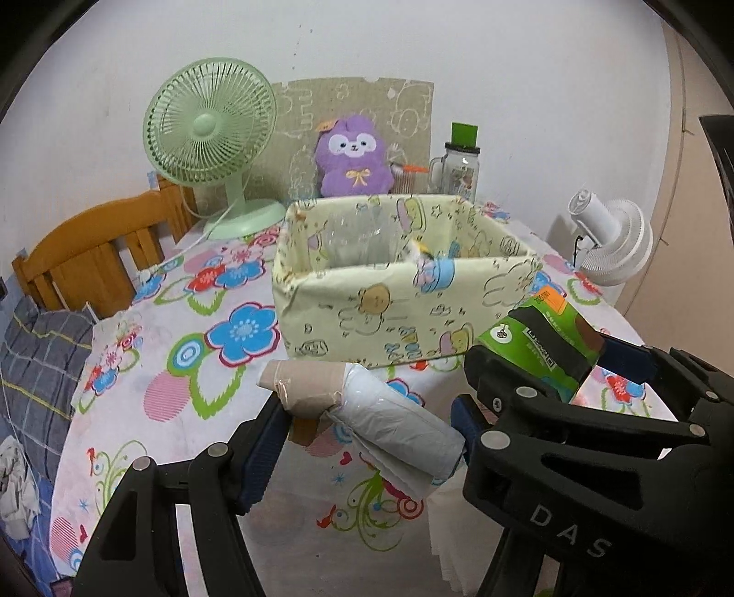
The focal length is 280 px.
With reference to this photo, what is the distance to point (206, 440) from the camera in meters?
0.177

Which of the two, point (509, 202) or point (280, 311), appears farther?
point (509, 202)

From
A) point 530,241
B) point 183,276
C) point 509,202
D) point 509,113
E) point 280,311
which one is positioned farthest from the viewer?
point 509,202

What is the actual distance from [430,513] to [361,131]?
1.959ft

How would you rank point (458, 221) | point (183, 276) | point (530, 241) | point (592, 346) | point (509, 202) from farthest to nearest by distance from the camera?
point (509, 202), point (530, 241), point (183, 276), point (458, 221), point (592, 346)

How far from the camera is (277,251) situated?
18.6 centimetres

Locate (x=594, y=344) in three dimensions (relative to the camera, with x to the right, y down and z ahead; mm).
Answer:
(120, 12, 116)

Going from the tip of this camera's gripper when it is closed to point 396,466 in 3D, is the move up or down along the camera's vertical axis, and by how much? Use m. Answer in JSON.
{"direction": "down", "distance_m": 0.018}

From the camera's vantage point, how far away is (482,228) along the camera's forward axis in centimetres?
25.3

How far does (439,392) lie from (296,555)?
16.1cm

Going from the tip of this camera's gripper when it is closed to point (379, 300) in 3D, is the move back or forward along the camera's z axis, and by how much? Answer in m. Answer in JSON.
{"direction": "forward", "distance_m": 0.044}

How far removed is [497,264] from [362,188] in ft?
1.221

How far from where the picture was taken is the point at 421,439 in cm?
9.1

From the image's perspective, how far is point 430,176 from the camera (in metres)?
0.577

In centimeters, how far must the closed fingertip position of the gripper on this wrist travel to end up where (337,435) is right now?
7.9

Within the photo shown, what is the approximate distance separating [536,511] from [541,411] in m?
0.029

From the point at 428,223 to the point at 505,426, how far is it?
276mm

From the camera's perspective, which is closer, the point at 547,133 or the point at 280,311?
the point at 280,311

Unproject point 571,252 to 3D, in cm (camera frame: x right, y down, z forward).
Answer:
(72.6, -24.7, 80.8)

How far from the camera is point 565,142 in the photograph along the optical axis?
21.48 inches

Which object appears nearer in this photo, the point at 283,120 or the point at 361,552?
the point at 361,552

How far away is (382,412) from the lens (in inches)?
3.90

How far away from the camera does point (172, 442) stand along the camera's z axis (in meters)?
0.171

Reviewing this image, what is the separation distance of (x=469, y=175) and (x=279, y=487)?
57.0 centimetres

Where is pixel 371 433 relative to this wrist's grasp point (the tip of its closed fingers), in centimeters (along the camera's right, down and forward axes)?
(0.1, 0.5, -3.5)

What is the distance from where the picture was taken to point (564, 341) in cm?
11.6

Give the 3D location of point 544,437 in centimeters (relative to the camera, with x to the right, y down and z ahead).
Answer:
(4.9, 3.2, 6.3)
